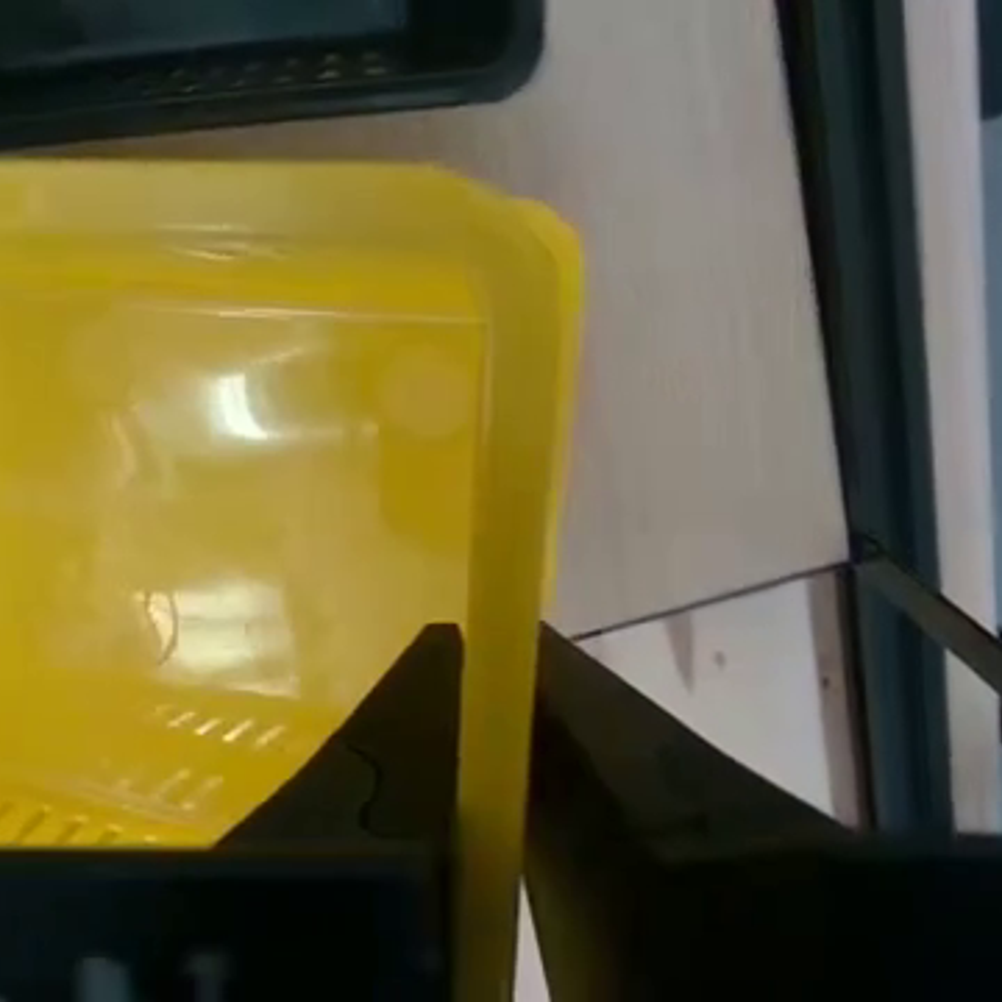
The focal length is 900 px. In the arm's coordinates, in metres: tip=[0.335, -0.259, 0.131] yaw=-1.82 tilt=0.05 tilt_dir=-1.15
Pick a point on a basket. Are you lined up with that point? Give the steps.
Basket: pixel (20, 560)
Going straight down, the gripper lands at: (436, 503)
Offset right in the image: about -0.079 m
Offset up in the image: about -0.014 m
Image right, in the arm's axes = (cos(yaw), sin(yaw)) = (cos(-1.82), sin(-1.82)) = (-0.247, -0.969)
Image up, in the arm's axes = (-sin(yaw), cos(yaw)) = (0.969, -0.247)
Move = offset right * image right + offset up * image up = -0.079 * (-0.247, -0.969) + (-0.014) * (0.969, -0.247) = (0.006, 0.080) m
New position = tip + move = (0.335, -0.259) + (0.006, 0.080) = (0.341, -0.179) m
Distance to move = sqrt(0.006^2 + 0.080^2) = 0.080 m
Lined up (within 0.02 m)? 0.080 >= 0.02, so no
